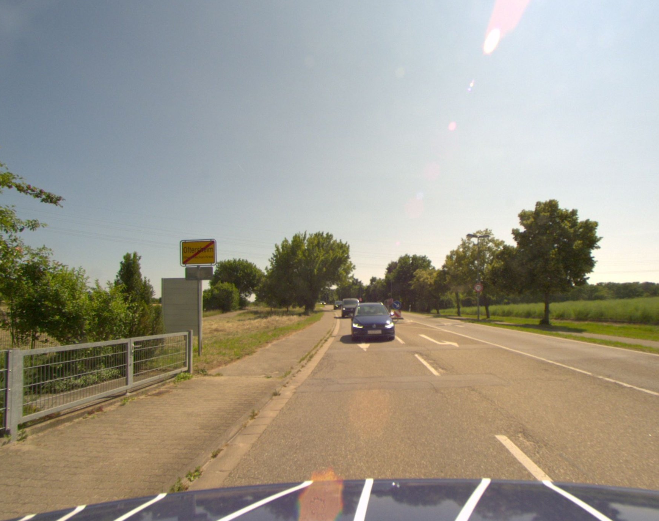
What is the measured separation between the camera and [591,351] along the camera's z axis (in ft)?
30.3

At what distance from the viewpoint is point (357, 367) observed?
8.75 metres

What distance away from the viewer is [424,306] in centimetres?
5740

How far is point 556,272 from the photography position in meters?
20.7

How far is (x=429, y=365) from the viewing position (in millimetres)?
8446

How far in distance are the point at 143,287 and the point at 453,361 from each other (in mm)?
7655

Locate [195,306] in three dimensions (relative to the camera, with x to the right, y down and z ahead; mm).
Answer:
(-3963, 1416, 10822)

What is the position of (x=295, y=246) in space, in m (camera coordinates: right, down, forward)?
(-5.02, -2.08, 56.21)

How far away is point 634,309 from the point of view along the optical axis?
861 inches

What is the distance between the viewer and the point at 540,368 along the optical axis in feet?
24.2

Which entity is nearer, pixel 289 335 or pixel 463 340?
pixel 463 340

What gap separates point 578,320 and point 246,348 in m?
28.4

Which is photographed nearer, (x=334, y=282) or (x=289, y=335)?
(x=289, y=335)

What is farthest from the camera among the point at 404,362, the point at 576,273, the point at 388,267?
the point at 388,267

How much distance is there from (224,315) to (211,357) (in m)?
57.9

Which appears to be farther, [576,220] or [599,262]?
[576,220]

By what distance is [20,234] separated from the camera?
14.8 feet

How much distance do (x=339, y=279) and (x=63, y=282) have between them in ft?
163

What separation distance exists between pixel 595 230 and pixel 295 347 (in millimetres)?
21272

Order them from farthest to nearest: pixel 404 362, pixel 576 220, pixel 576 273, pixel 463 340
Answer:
pixel 576 220 > pixel 576 273 > pixel 463 340 > pixel 404 362

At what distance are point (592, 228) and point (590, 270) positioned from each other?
114 inches

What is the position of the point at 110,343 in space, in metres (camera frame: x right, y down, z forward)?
(-4.05, 1.60, 6.87)

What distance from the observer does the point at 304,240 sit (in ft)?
188
